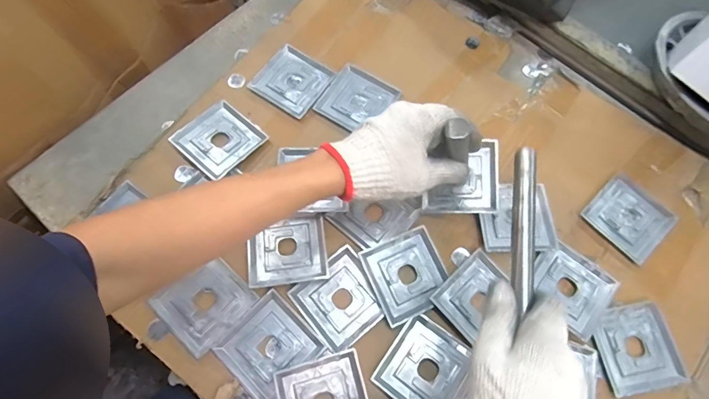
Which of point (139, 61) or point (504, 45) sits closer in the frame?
point (504, 45)

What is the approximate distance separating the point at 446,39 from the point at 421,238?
0.306 m

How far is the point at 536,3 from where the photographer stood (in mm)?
529

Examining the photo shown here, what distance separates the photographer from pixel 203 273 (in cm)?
47.3

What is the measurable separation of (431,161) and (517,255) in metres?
0.120

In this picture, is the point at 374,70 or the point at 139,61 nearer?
the point at 374,70

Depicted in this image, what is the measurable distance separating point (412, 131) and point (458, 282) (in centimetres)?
19.6

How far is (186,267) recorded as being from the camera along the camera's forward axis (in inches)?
13.17

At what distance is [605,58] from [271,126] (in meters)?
0.475

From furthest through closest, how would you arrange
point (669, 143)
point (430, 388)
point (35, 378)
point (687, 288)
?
point (669, 143) > point (687, 288) > point (430, 388) > point (35, 378)

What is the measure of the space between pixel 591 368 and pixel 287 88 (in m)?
0.500

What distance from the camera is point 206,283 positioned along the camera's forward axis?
1.520 feet

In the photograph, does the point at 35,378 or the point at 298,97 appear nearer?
the point at 35,378

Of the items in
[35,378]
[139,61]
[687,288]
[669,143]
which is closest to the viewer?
[35,378]

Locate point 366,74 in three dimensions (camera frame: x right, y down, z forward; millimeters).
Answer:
(16, -171, 547)

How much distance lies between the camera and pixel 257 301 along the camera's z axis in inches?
17.76

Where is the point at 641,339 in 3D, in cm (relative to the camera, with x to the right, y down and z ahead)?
(32.4, 15.8, 45.1)

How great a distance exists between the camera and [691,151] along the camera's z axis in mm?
536

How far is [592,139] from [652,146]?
8.3 centimetres

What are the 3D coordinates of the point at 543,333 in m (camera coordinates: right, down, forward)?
(0.138, 0.099, 0.293)

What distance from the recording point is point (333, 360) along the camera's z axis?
42.9cm

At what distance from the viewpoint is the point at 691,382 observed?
0.440 meters

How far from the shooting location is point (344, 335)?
44.5cm
